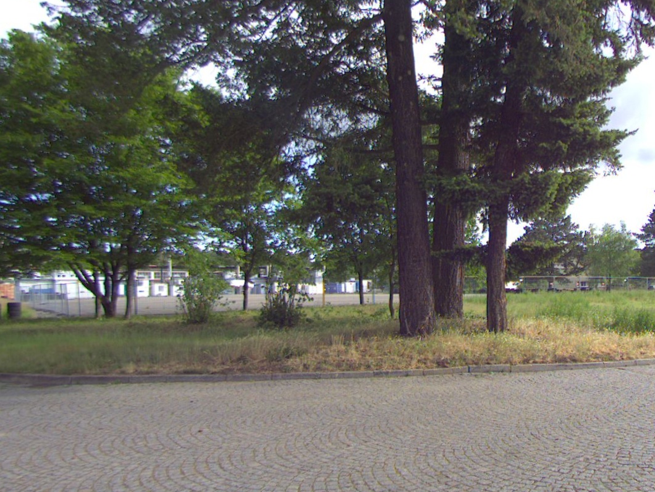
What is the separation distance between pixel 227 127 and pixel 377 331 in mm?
5154

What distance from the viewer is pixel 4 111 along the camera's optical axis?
79.7 ft

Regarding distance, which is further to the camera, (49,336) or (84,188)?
(84,188)

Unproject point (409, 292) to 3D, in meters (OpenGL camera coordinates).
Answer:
(1.76, -0.94, -12.76)

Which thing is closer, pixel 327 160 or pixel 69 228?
pixel 327 160

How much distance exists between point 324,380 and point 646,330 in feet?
26.0

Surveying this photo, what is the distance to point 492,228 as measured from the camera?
13382 millimetres

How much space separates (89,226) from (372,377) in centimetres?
1692

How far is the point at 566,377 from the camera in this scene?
9085mm

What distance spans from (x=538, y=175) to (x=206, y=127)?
6.79 meters

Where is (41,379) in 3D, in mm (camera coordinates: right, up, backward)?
(-5100, -2330, -11820)

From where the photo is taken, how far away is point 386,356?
37.3 ft

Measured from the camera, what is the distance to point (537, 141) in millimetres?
12102

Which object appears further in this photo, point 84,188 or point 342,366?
point 84,188

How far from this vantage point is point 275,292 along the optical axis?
62.1ft

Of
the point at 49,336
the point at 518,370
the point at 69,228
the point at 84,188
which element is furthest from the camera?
the point at 84,188

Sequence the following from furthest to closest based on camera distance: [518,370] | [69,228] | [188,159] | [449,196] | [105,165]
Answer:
[105,165], [69,228], [188,159], [449,196], [518,370]

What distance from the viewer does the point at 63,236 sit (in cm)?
2664

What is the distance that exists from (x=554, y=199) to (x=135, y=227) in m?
18.7

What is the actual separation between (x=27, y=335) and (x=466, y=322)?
11.0 m

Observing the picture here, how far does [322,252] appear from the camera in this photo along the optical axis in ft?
111

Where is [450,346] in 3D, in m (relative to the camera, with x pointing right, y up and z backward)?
(2.42, -1.90, -11.72)

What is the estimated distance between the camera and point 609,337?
12.7 meters
